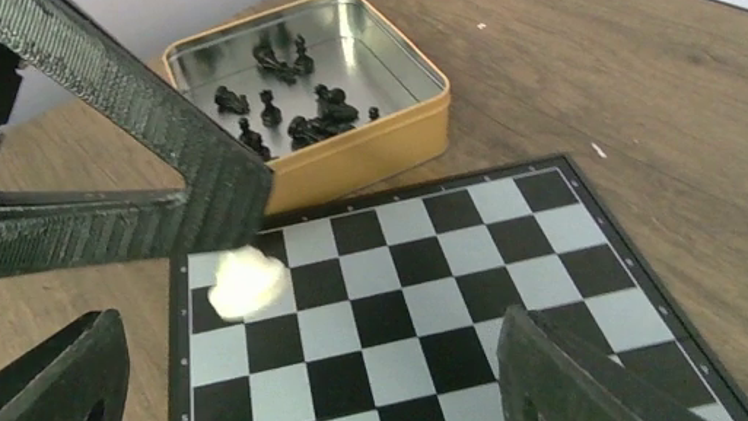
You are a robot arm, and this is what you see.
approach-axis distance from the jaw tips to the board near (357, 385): 14.3 cm
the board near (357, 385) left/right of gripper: right
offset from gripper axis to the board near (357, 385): 2.6 cm right and 17.0 cm down
